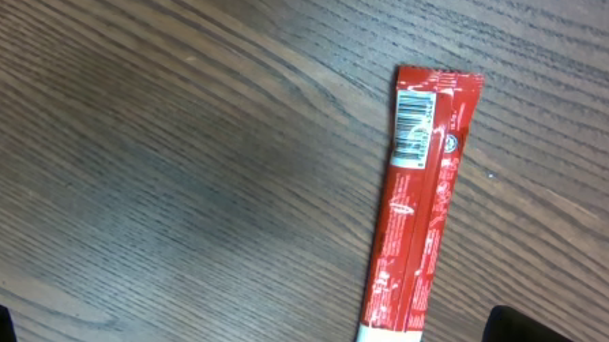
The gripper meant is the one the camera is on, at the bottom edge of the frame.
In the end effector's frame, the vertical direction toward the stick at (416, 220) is down.
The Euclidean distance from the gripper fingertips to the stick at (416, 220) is 134 millimeters.
